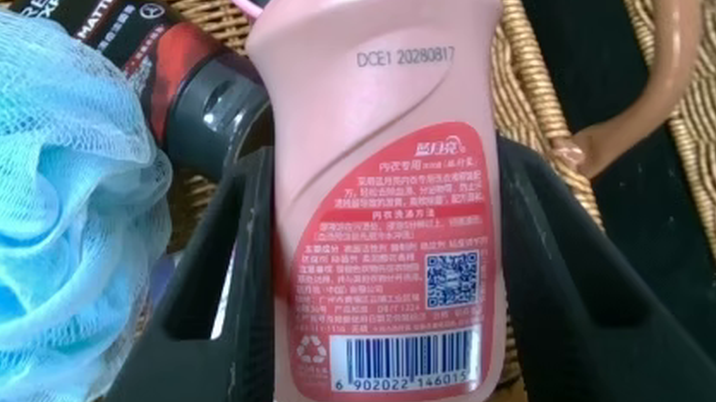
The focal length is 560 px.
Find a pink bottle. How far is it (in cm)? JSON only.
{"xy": [373, 30], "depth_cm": 9.6}
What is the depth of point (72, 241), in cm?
14.2
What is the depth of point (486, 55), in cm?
10.6
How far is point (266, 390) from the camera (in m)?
0.090
